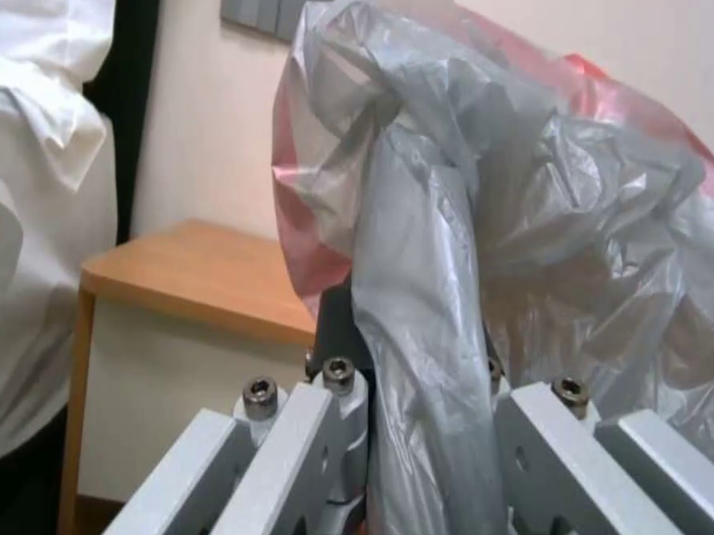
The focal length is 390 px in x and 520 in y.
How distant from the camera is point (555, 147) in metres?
0.119

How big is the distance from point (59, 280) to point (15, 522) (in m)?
0.189

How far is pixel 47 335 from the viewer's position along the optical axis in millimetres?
387

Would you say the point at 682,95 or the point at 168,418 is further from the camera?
the point at 682,95

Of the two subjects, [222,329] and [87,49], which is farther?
[87,49]

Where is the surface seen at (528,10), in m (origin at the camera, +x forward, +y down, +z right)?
(0.638, -0.312, 0.277)

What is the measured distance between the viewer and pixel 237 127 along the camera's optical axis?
63.0cm

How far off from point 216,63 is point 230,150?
0.332ft

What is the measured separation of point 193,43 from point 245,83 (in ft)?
0.290

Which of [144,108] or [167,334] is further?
[144,108]

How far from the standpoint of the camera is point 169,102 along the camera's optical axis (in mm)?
613

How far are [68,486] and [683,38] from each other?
961 millimetres

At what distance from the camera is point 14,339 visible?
344mm

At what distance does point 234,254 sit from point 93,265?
180 mm

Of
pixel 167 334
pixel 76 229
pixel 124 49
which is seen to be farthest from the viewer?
pixel 124 49

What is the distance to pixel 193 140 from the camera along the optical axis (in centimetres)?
62.6

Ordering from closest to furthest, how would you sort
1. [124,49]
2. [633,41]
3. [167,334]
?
[167,334] → [124,49] → [633,41]

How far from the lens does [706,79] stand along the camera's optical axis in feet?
2.186

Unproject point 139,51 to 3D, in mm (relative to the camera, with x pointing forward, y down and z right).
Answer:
(562, -233, -313)

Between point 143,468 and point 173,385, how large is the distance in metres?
0.068

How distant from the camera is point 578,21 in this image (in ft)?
2.114

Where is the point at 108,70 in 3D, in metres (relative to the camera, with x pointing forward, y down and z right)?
(0.546, -0.207, -0.348)

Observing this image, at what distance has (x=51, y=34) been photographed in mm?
412
